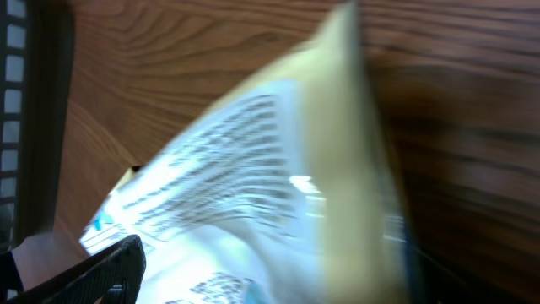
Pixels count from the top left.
(1) Could you check which is nearer to the camera, the spot at pixel (65, 204) or the spot at pixel (499, 170)? Format: JSON
Solution: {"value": "spot at pixel (499, 170)"}
(2) Could you check which is nearer to the camera, the spot at pixel (494, 43) or the spot at pixel (279, 42)? Format: JSON
Solution: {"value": "spot at pixel (494, 43)"}
(3) From where this photo was taken, how far away is the spot at pixel (396, 31), in centimetres? Format: JSON
Solution: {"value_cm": 11.0}
(4) Roughly how far is the spot at pixel (396, 31) from the spot at pixel (494, 43) in the actual scene, in centimetres? Format: JSON
Solution: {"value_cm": 3.3}
(5) Range to the spot at pixel (484, 76), in centimetres? Format: JSON
Solution: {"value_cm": 9.3}
(6) Guess how far the spot at pixel (368, 176) is from the lens. (Unit: centimetres) Format: JSON
Solution: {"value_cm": 11.0}
